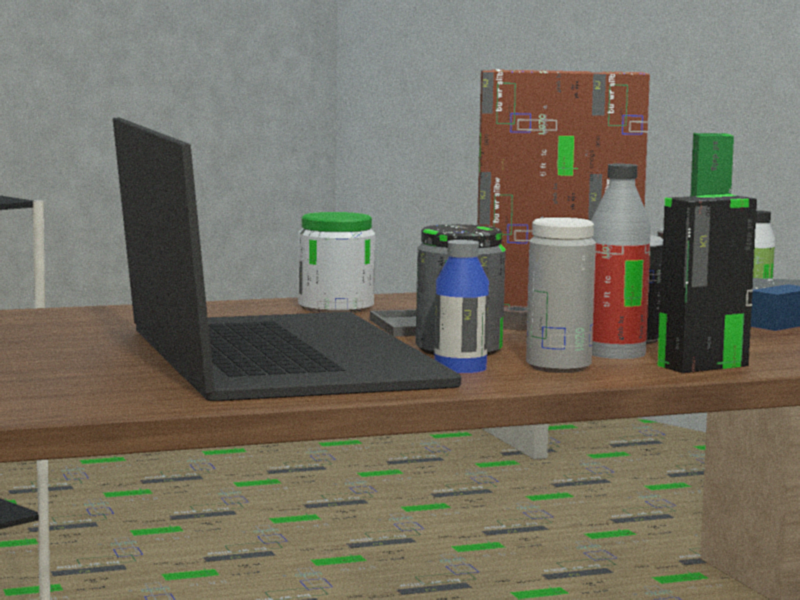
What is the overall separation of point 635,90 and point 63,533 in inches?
105.68

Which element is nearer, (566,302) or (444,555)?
(566,302)

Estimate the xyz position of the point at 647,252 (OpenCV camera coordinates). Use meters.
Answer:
(0.250, -0.048, 1.778)

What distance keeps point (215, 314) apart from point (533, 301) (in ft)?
1.47

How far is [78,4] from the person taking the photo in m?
5.53

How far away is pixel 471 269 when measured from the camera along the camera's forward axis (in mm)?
1690

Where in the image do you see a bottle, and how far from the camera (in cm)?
(462, 310), 168.8 cm

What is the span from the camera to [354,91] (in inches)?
248.35

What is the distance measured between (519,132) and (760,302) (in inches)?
12.98

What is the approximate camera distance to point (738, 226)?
67.66 inches

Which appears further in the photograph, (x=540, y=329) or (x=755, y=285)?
(x=755, y=285)

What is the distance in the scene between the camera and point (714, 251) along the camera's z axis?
5.606 ft

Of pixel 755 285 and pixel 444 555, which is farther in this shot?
pixel 444 555

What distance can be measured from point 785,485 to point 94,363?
2375 mm

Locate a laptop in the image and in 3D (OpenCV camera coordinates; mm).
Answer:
(237, 341), at (-163, 42, 1769)

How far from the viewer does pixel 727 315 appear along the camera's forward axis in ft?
5.67

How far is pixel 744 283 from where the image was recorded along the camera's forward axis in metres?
1.73

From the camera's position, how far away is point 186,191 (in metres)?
1.52

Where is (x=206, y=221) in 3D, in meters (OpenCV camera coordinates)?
(-0.661, -0.268, 6.013)
